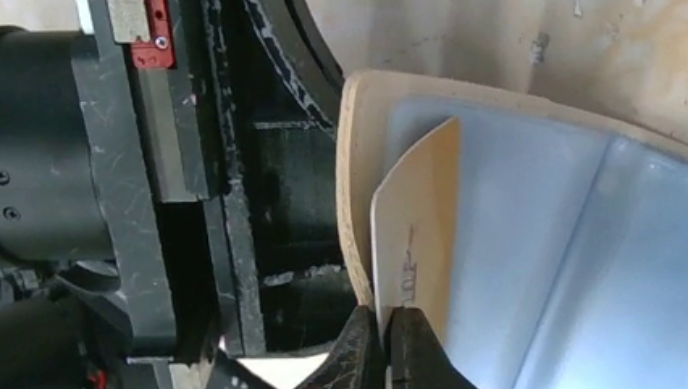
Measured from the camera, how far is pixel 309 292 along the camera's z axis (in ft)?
0.585

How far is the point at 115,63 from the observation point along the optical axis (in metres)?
0.136

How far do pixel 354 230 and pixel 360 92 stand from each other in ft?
0.106

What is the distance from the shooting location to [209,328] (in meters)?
0.169

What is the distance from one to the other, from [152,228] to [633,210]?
11.4cm

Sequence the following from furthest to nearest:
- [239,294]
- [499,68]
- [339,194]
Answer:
[499,68], [239,294], [339,194]

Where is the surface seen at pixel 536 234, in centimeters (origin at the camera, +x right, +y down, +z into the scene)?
(5.0, 1.0, 17.6)

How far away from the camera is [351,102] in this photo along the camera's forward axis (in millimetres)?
156

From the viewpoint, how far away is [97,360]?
386 millimetres

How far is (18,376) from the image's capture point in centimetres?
36.9

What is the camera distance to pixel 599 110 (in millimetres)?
177

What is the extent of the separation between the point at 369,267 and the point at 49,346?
0.957 ft

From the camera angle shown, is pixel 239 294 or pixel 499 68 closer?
pixel 239 294

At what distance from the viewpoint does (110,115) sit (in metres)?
0.140

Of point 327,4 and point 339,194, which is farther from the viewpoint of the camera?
point 327,4

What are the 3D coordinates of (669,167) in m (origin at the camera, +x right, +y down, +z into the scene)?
(0.079, -0.007, 0.162)

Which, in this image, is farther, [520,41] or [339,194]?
[520,41]

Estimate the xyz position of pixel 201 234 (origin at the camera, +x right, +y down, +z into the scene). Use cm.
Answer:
(-3.3, 1.0, 16.7)

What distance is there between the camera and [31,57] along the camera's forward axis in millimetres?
161

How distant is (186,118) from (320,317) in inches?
2.62

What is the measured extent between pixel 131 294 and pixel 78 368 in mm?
262

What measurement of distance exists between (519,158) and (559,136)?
0.037 feet

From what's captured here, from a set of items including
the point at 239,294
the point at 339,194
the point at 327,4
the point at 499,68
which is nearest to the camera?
the point at 339,194
